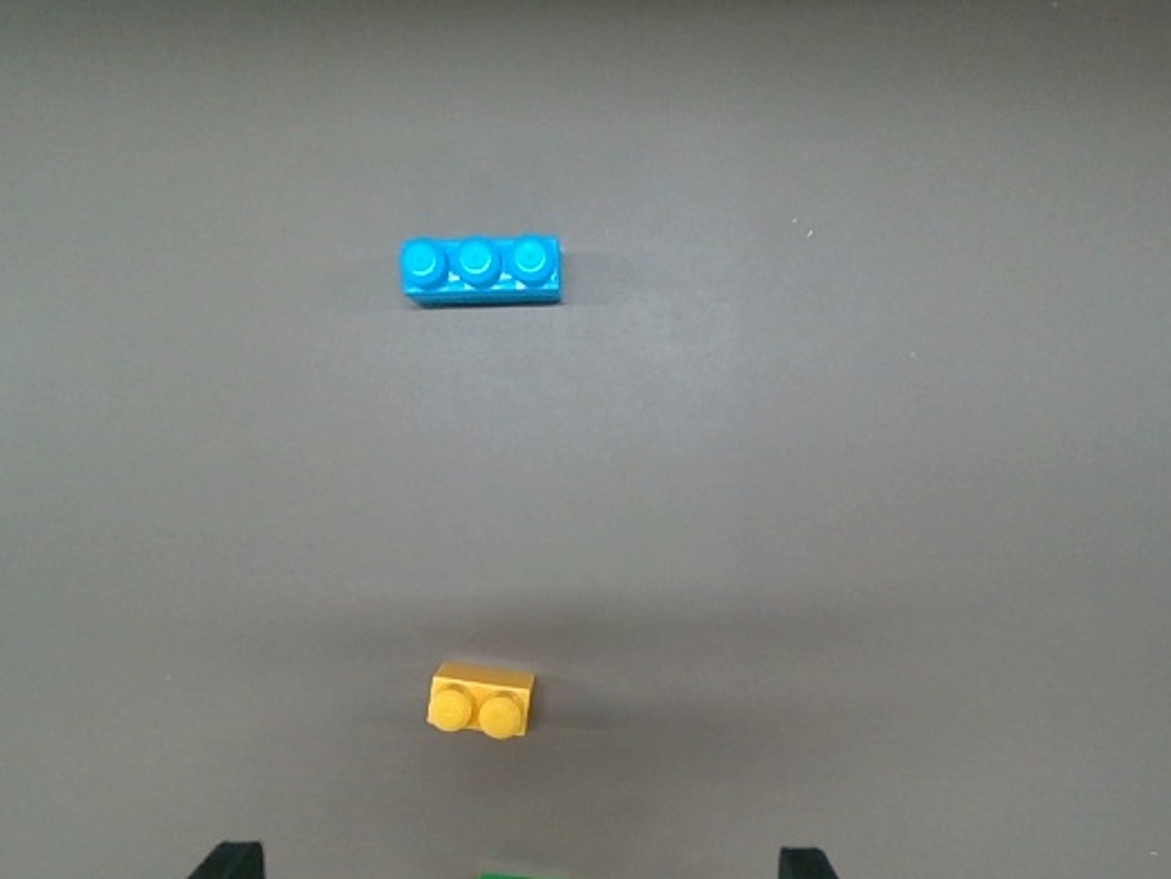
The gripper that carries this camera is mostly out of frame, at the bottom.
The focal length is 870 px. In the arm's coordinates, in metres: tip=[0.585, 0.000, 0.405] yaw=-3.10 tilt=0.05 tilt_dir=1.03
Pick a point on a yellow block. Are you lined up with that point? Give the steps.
Yellow block: at (481, 702)
Spot straight below the gripper: (583, 550)
Offset right in the picture ~ -0.065 m
Offset up in the picture ~ -0.090 m
Picture right, in the arm's axes = (cos(yaw), sin(yaw)) = (cos(-3.10), sin(-3.10)) = (-0.999, -0.042)
Picture up, in the arm's axes = (-sin(yaw), cos(yaw)) = (0.042, -0.999)
Move = offset right * picture right + offset up * picture up = -0.065 * (-0.999, -0.042) + (-0.090) * (0.042, -0.999) = (0.061, 0.093) m
Goal = tip + move = (0.585, 0.000) + (0.061, 0.093) = (0.646, 0.093) m
Distance to move = sqrt(0.061**2 + 0.093**2) = 0.111 m
Lined up (within 0.02 m)? 0.111 >= 0.02, so no
